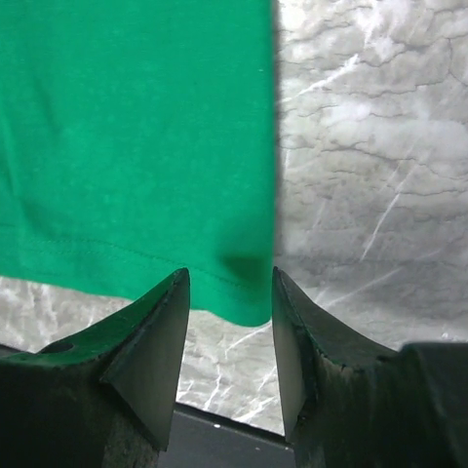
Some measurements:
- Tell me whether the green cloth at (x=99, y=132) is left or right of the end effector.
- Looks like left.
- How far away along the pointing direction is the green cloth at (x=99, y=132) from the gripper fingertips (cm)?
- Roughly 6.1 cm ahead of the tips.
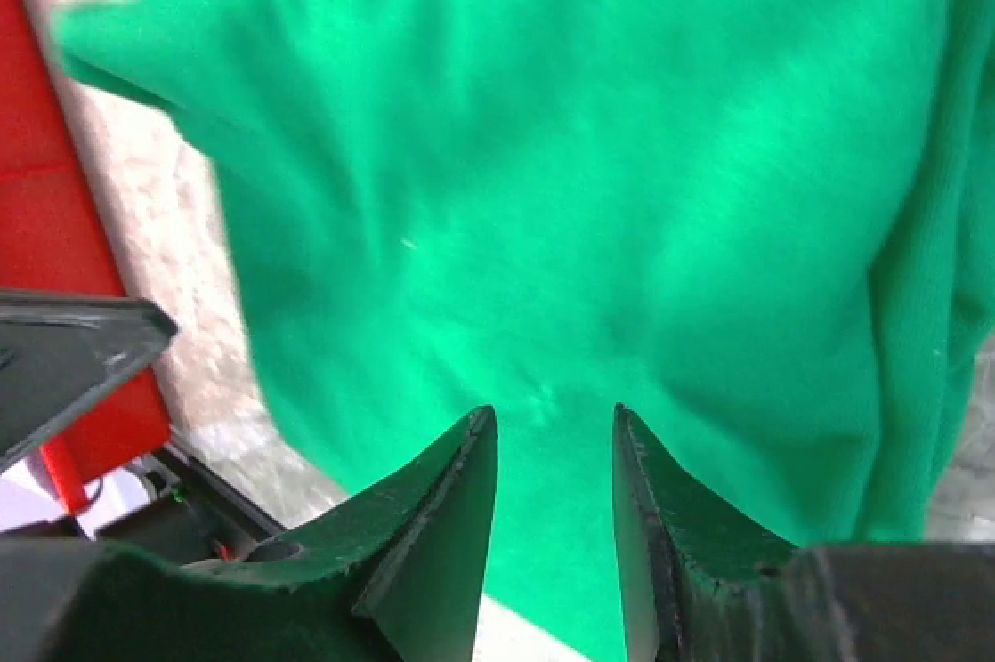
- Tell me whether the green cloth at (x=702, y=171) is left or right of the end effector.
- Looks like right.
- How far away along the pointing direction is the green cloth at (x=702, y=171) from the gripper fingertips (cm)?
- Roughly 1.7 cm ahead of the tips.
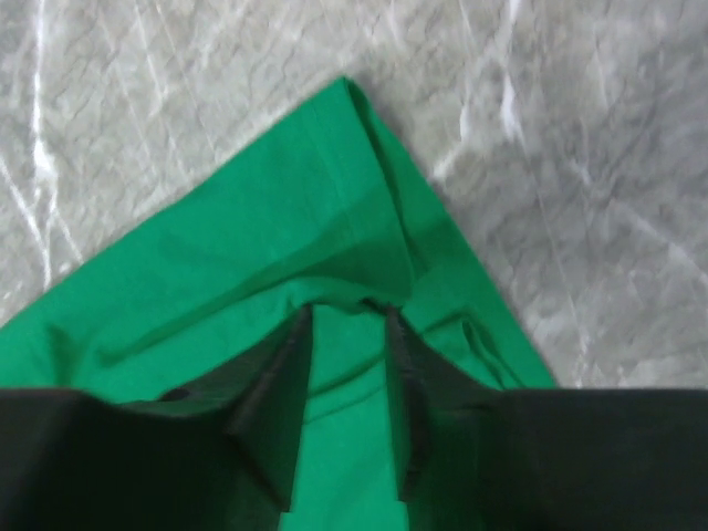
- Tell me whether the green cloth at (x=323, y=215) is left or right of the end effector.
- Looks like left.
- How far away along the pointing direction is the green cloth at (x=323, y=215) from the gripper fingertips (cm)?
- Roughly 4.4 cm ahead of the tips.
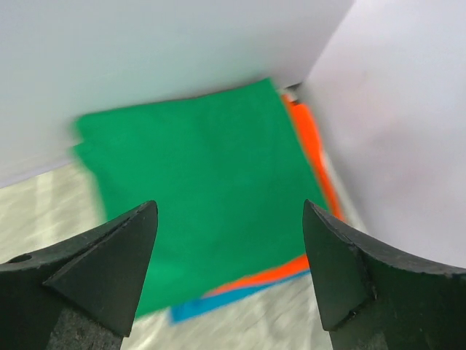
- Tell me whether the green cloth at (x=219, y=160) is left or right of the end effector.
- Looks like left.
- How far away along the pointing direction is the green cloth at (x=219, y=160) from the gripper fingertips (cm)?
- Roughly 12.0 cm ahead of the tips.
